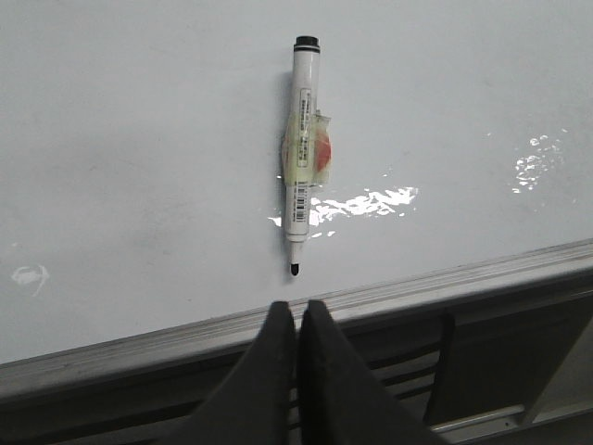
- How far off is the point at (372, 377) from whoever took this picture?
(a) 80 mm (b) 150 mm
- a
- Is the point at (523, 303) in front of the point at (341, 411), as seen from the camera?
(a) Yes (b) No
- b
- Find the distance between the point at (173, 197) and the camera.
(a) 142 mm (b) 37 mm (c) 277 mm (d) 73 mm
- c
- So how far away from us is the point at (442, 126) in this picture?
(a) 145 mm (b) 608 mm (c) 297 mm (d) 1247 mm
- c
